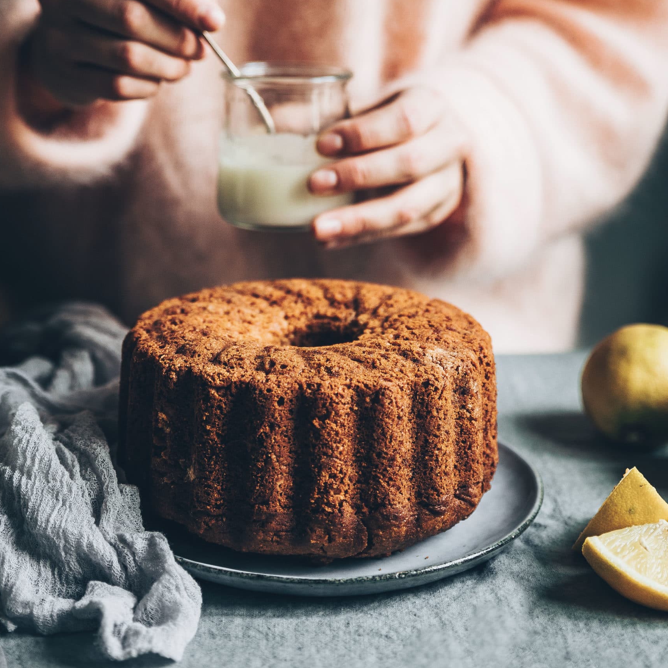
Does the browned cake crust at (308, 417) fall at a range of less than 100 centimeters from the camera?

yes

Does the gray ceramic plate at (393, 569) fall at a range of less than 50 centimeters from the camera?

no

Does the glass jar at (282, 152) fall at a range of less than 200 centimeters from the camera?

yes

